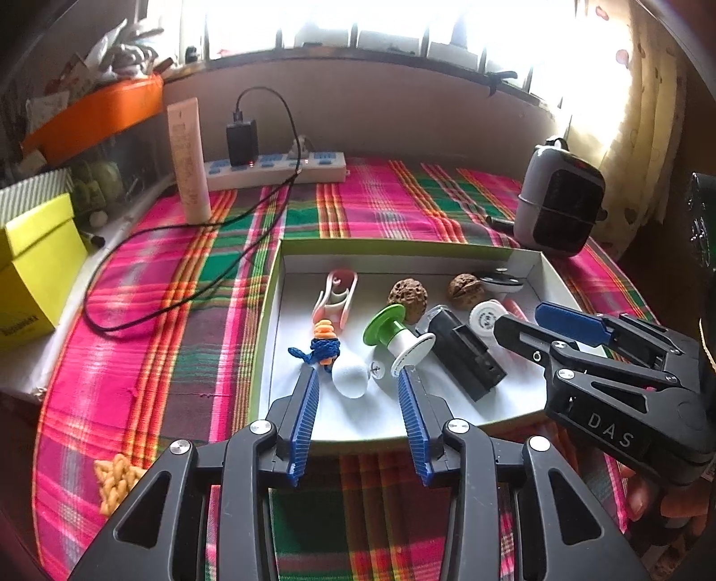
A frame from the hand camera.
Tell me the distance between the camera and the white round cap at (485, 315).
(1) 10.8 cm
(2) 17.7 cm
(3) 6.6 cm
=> (2)
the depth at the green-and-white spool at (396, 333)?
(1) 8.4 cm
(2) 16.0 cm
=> (2)
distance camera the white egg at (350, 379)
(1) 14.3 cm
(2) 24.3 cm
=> (1)
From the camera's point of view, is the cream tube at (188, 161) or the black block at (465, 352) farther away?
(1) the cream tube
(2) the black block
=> (1)
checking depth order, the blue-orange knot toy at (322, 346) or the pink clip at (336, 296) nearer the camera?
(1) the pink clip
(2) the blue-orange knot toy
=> (2)
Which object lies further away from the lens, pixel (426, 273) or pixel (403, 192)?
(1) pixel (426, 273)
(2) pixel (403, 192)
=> (2)
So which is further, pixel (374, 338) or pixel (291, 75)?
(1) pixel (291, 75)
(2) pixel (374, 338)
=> (1)
